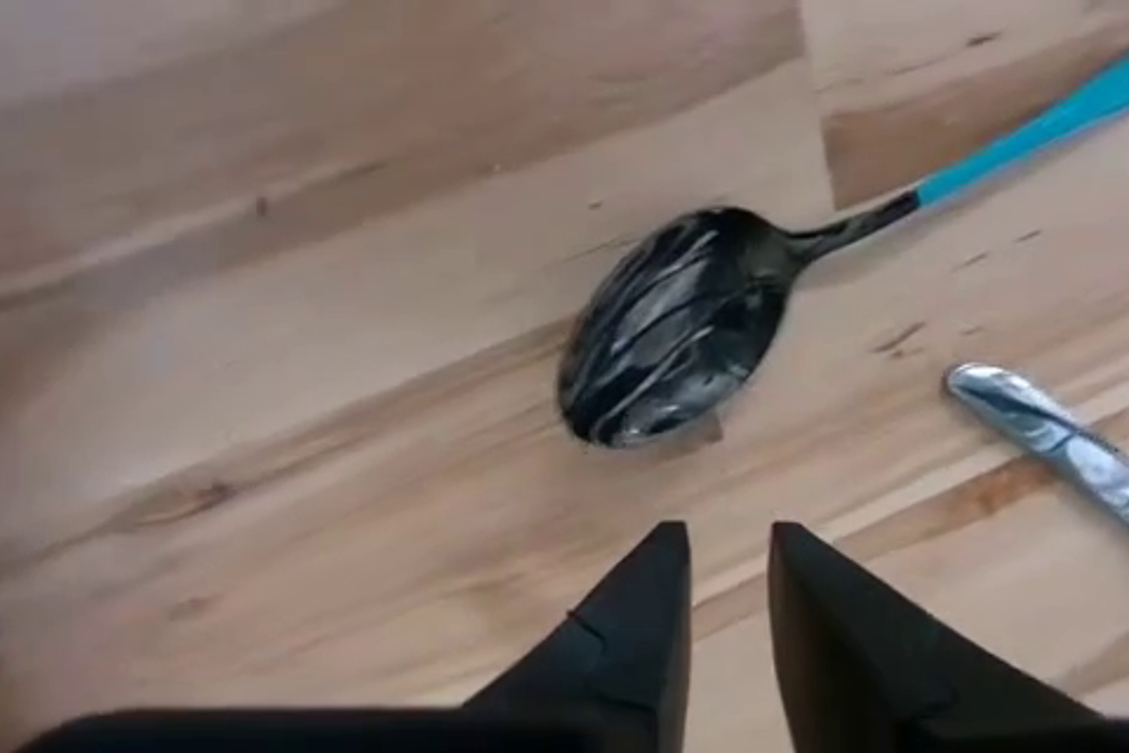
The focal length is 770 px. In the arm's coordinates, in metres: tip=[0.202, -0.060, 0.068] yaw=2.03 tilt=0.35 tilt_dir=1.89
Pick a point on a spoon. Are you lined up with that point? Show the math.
Spoon: pixel (690, 342)
Going straight down, the gripper lands at: (641, 446)
Gap right in the picture ≈ 0.012 m
Gap up in the picture ≈ 0.019 m
Picture right, in the arm's axes = (cos(yaw), sin(yaw)) = (cos(2.03), sin(2.03)) = (-0.443, 0.896)
Picture up, in the arm's axes = (-sin(yaw), cos(yaw)) = (-0.896, -0.443)
Move = gap right * picture right + gap up * picture up = 0.012 * (-0.443, 0.896) + 0.019 * (-0.896, -0.443) = (-0.022, 0.002) m
Target = tip + move = (0.202, -0.060) + (-0.022, 0.002) = (0.180, -0.058) m
Length of the move = sqrt((-0.022)^2 + 0.002^2) = 0.022 m
Lined up (within 0.02 m)? 0.022 >= 0.02, so no
